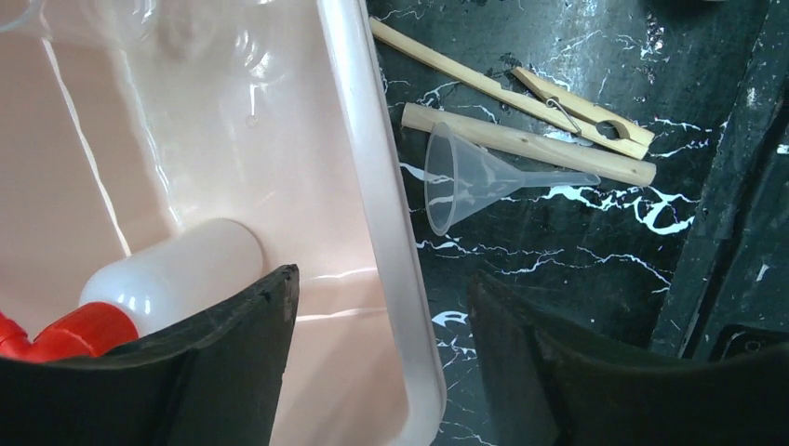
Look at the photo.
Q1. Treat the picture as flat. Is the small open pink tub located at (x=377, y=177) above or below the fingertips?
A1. Above

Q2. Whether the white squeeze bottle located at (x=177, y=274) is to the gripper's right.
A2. No

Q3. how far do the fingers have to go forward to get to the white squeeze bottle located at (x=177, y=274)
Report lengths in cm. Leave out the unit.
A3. 2.9

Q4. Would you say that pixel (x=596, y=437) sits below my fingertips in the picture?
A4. Yes

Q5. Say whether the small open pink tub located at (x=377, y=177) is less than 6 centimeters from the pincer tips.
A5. Yes

